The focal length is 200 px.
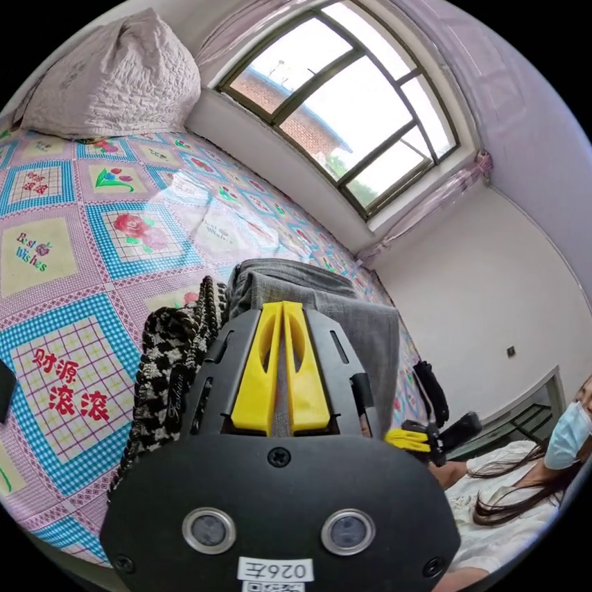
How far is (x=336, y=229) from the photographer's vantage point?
2.086 m

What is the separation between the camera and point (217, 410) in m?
0.060

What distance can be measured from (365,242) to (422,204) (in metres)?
0.814

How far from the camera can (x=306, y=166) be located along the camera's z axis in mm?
1496

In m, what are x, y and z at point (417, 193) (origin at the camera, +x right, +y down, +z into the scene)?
(1.317, -1.123, 1.726)

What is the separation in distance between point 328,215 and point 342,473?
213.2 centimetres

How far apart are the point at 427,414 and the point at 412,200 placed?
208.7 cm

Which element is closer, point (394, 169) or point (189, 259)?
point (189, 259)

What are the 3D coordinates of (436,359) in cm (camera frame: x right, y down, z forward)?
(145.6, 62.6, 165.1)

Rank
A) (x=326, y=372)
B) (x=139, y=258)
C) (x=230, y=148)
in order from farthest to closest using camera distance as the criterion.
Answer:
(x=230, y=148), (x=139, y=258), (x=326, y=372)

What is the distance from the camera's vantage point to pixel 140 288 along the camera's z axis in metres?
0.253

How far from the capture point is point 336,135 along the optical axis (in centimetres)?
141.8

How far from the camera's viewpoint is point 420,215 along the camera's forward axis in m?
1.797

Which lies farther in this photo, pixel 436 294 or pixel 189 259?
pixel 436 294

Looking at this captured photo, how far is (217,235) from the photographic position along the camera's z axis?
20.13 inches

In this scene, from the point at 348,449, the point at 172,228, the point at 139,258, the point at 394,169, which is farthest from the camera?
the point at 394,169

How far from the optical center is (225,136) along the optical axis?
114.6 cm

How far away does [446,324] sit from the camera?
168.6 centimetres

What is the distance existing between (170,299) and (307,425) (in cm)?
32.0

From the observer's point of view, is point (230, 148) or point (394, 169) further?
point (394, 169)

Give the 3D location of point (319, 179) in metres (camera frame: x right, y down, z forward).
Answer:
(0.219, -1.070, 1.618)

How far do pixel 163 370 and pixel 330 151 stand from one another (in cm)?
204.1
